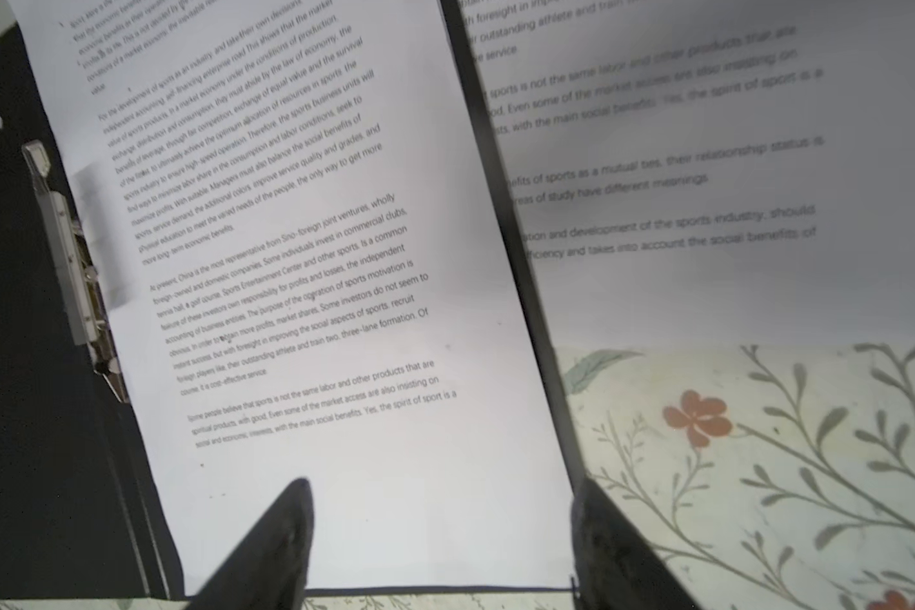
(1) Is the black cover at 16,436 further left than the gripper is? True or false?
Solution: True
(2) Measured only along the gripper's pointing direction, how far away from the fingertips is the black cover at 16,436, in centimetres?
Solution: Approx. 13.8 centimetres
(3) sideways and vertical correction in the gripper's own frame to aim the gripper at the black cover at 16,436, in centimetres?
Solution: 26.8 centimetres left and 13.0 centimetres down
